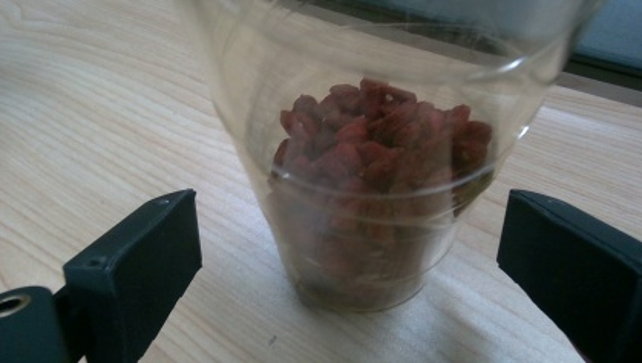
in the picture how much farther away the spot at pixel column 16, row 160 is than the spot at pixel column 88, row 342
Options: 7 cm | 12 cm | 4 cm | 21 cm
12 cm

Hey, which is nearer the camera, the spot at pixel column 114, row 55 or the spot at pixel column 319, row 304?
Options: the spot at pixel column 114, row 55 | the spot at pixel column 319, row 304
the spot at pixel column 319, row 304

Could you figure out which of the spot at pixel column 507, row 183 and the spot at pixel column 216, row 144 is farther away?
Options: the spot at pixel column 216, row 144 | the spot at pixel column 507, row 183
the spot at pixel column 216, row 144

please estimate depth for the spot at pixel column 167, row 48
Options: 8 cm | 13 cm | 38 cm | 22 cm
22 cm

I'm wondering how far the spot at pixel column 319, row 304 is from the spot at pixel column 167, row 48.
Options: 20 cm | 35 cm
20 cm

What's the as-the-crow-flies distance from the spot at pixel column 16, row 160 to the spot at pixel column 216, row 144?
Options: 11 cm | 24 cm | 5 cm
11 cm

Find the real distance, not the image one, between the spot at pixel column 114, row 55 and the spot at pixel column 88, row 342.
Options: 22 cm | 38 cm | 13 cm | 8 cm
22 cm

